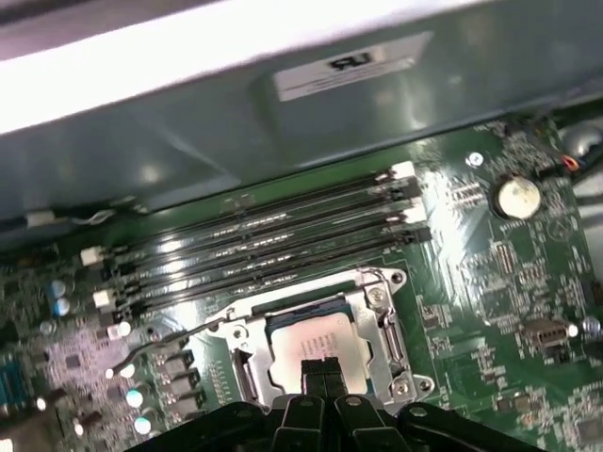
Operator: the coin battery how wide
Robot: Around 23 mm, I'd say.
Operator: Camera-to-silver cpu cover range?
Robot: About 182 mm from the camera.
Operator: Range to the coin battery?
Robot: I'd say 178 mm.
